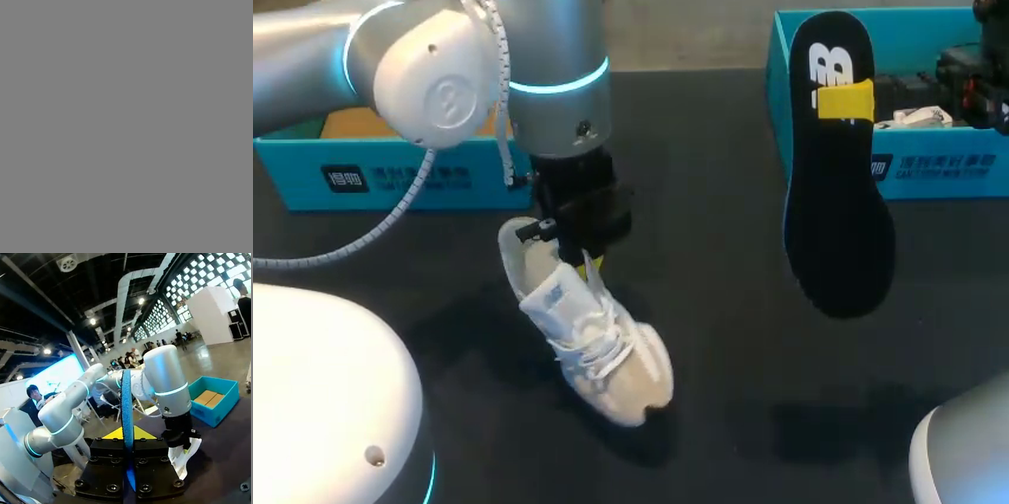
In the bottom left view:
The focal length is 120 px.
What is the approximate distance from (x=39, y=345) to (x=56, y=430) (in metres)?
6.687

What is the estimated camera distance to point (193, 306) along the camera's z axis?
448.8 centimetres

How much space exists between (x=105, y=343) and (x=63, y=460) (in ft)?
22.703

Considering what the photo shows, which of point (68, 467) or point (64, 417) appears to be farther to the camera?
point (68, 467)

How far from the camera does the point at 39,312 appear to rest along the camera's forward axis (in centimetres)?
329.5

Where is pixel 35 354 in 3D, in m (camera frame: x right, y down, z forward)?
(-5.070, -1.386, 5.135)

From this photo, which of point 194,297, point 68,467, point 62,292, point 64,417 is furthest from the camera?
point 194,297

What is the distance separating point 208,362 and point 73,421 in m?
4.118

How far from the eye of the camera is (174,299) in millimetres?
5731

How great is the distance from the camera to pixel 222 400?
47.3 cm

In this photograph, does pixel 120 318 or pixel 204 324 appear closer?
pixel 204 324

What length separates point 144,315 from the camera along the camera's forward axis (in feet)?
24.469

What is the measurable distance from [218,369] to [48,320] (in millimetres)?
6447

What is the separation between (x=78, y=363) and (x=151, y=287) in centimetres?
617.9

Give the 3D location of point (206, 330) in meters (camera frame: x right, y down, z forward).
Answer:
(4.023, -2.437, 4.561)

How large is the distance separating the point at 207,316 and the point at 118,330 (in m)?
5.487

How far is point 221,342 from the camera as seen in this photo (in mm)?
4041

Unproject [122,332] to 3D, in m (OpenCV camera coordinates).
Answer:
(-0.230, -3.158, 7.741)

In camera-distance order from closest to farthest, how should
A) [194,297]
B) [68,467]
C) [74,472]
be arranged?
[74,472] → [68,467] → [194,297]

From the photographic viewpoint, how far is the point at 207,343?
4.902 m

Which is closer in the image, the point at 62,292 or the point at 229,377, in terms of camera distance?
the point at 229,377

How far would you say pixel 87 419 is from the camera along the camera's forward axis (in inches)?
167.92

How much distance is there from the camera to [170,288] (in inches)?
210.36
